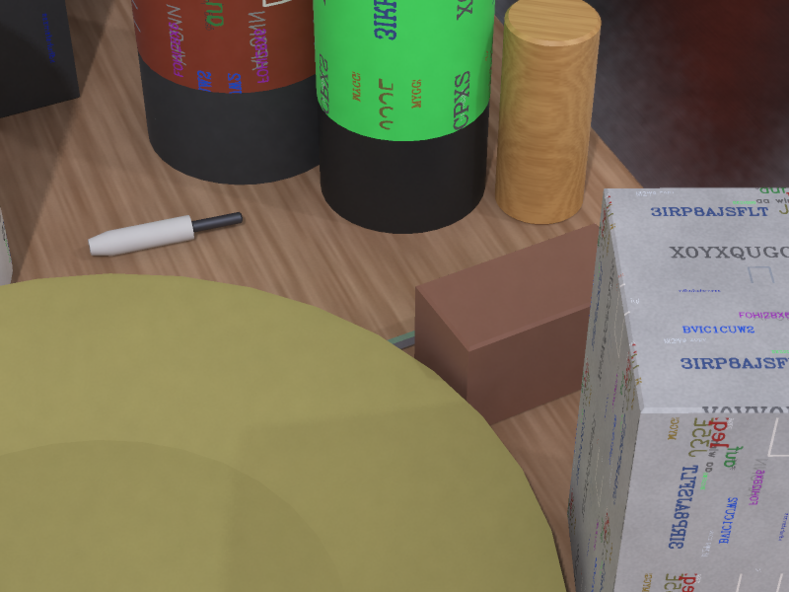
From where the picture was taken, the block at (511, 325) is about 0.47m away.
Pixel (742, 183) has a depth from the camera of 1.58m.
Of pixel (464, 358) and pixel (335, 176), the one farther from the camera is pixel (335, 176).
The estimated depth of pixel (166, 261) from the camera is 0.54m.
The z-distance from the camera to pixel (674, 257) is 0.36m.
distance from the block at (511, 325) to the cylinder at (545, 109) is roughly 0.09m
